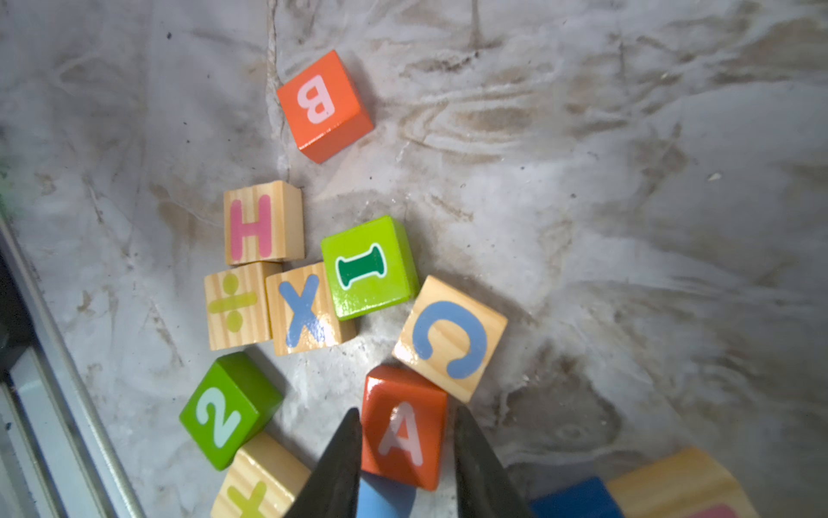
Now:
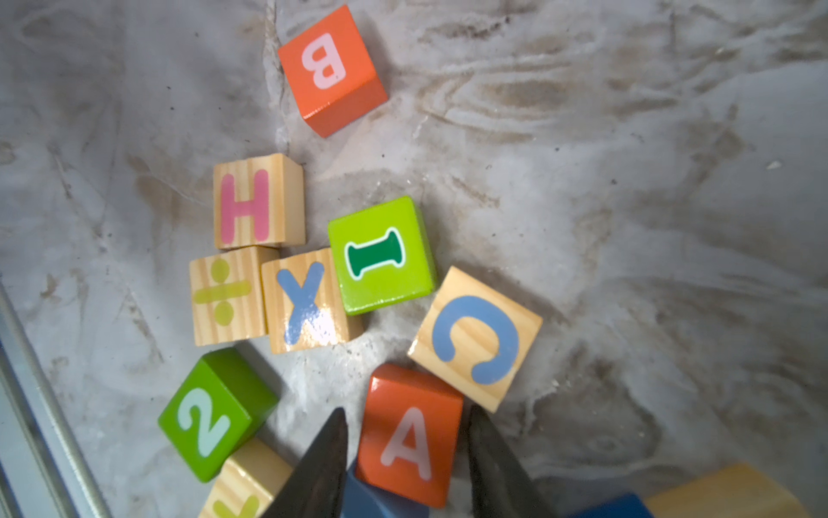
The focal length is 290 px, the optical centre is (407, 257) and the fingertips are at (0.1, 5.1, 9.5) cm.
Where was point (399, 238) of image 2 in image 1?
[382, 252]
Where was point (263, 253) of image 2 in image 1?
[267, 267]
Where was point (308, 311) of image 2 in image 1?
[306, 317]
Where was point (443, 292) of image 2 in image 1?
[421, 299]
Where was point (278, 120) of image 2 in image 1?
[280, 149]
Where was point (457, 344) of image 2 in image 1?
[434, 344]
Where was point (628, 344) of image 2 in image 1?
[589, 341]
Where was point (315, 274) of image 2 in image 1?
[312, 285]
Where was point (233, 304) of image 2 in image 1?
[242, 312]
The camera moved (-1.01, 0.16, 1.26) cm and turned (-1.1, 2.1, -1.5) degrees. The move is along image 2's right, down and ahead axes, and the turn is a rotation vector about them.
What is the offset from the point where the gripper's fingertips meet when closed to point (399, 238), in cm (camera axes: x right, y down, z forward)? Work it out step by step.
Same point in image 1: (382, 252)
Lens distortion: small
Corrected for the turn = (382, 252) rotated by (1.1, -2.1, 1.5) degrees = (371, 246)
Parallax in x = 371 - 399 = -28 px
Pixels from centre = 371 - 407 = -36 px
Depth = (focal length * move right - pixels from centre * move ahead) / parallax = (290 * (-1.01) - (-36) * 1.26) / (-28) = (-292.9 - (-45.36)) / (-28) = -247.54 / (-28) = 8.8 cm
Right of the camera = (x - centre x) * depth / focal length = (399 - 407) * 8.8 / 290 = -0.2 cm
Down from the camera = (y - centre y) * depth / focal length = (238 - 257) * 8.8 / 290 = -0.6 cm
From the fingertips = (right, down, depth) - fingertips = (-0.2, -0.6, 8.8) - (0.1, 5.1, 9.5) = (-0.3, -5.7, -0.7) cm
If I closed now, would that point be between the fingertips? no
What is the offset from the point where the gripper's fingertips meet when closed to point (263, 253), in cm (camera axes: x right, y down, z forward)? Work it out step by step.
Same point in image 1: (267, 267)
Lens distortion: small
Corrected for the turn = (267, 267) rotated by (1.1, -2.1, 1.5) degrees = (254, 258)
Parallax in x = 254 - 263 = -9 px, too small to triangulate
Depth ~ 10.5 cm
Right of the camera = (x - centre x) * depth / focal length = (263 - 407) * 10.5 / 290 = -5.2 cm
Down from the camera = (y - centre y) * depth / focal length = (253 - 257) * 10.5 / 290 = -0.1 cm
From the fingertips = (right, down, depth) - fingertips = (-5.2, -0.1, 10.5) - (0.1, 5.1, 9.5) = (-5.3, -5.2, 1.0) cm
If I closed now, would that point be between the fingertips? no
